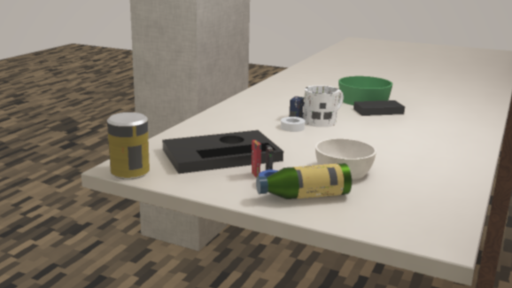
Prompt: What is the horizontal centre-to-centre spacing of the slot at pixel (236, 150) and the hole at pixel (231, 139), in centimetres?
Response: 6 cm

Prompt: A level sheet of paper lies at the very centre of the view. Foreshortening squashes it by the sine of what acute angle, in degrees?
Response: 20 deg

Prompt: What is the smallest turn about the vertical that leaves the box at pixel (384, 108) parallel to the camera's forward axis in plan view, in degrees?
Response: 78 deg

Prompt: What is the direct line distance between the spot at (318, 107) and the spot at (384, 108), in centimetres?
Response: 21 cm

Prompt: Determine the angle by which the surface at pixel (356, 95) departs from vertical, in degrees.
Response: 8 deg

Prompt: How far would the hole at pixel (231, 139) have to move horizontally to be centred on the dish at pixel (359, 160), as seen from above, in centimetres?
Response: 24 cm

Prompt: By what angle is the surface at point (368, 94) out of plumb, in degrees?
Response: 8 deg

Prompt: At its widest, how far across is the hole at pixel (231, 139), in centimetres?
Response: 5 cm

